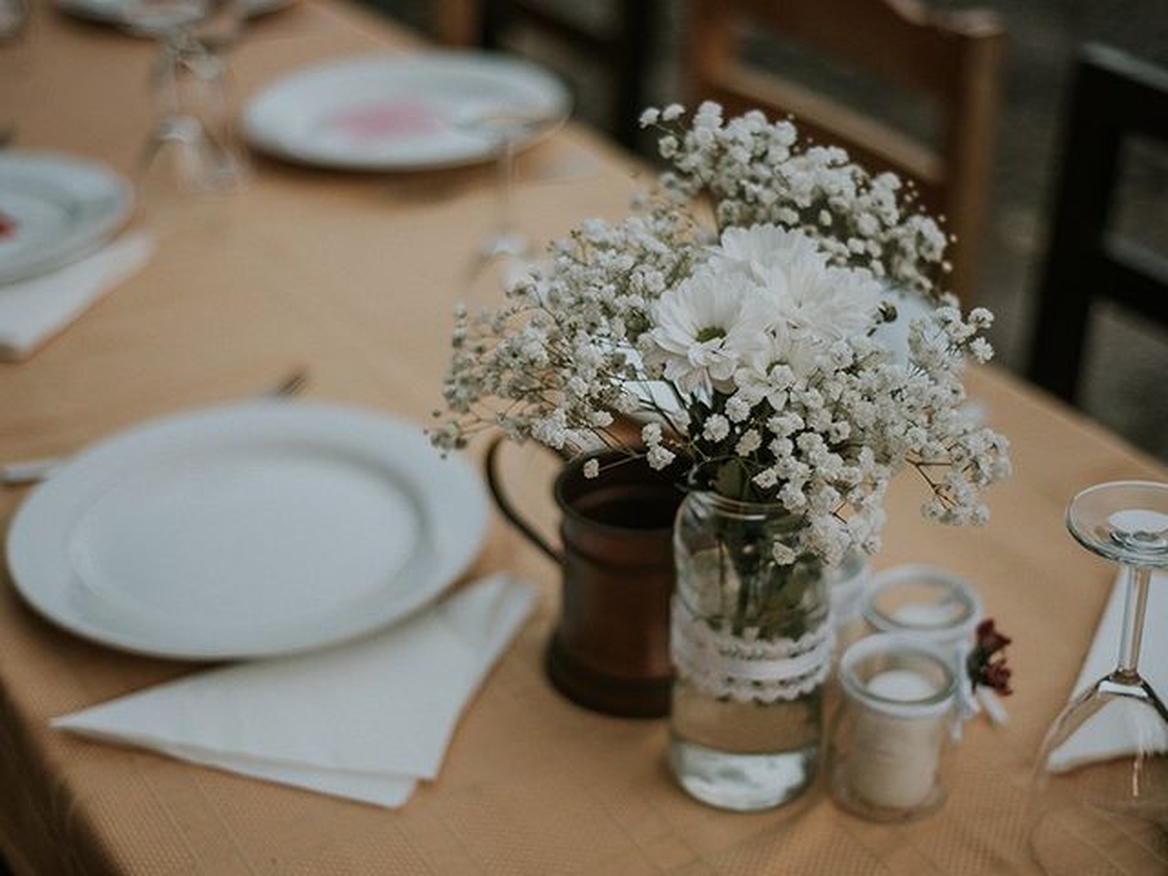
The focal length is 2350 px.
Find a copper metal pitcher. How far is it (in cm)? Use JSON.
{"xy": [610, 583], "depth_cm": 106.7}
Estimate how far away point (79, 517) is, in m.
1.23
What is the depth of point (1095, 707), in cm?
97.1
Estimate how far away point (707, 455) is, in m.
0.95
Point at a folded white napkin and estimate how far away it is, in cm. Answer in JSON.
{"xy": [331, 703], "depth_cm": 110.3}
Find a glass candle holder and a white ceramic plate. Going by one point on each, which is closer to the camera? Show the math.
Glass candle holder: pixel (891, 729), depth ~ 101.4 cm
White ceramic plate: pixel (400, 110), depth ~ 176.3 cm
Depths: 101.4 < 176.3
Closer: glass candle holder
